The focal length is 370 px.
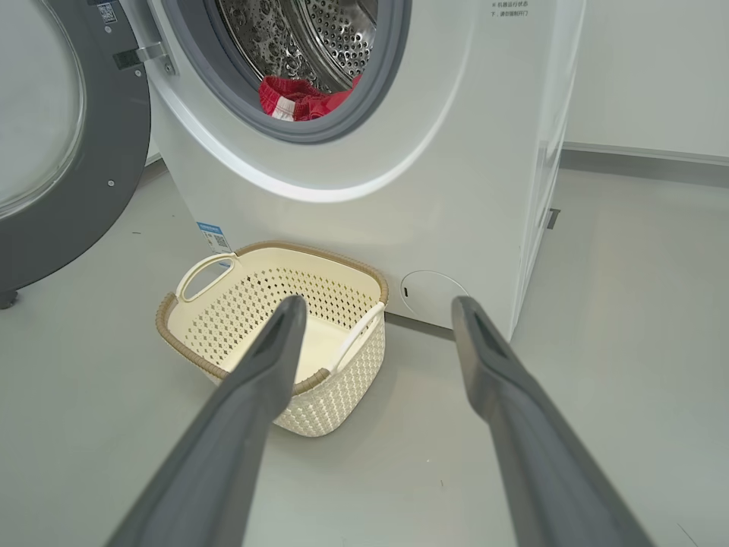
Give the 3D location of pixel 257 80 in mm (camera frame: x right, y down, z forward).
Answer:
(-147, -265, 535)

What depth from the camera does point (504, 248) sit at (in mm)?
449

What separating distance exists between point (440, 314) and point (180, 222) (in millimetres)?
805

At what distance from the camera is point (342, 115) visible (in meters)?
0.453

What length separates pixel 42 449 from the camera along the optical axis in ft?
1.673

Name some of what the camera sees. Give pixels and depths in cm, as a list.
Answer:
- basket (334, 399): 44.0 cm
- washing machine door (113, 137): 48.3 cm
- floor (637, 341): 54.3 cm

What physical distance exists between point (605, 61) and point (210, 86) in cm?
76.2

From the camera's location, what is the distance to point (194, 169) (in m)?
0.610

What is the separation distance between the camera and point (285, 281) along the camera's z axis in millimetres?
635

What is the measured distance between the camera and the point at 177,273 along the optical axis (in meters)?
0.843

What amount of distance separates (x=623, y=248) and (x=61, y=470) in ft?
3.212

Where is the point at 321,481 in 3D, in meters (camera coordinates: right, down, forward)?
(-0.053, 0.251, 0.439)

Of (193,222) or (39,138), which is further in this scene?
(193,222)

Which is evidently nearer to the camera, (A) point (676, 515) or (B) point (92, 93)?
(A) point (676, 515)

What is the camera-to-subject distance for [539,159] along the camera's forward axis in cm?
40.3

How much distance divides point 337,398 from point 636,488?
34.8 centimetres

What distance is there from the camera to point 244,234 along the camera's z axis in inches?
25.76

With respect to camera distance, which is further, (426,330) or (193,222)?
(193,222)
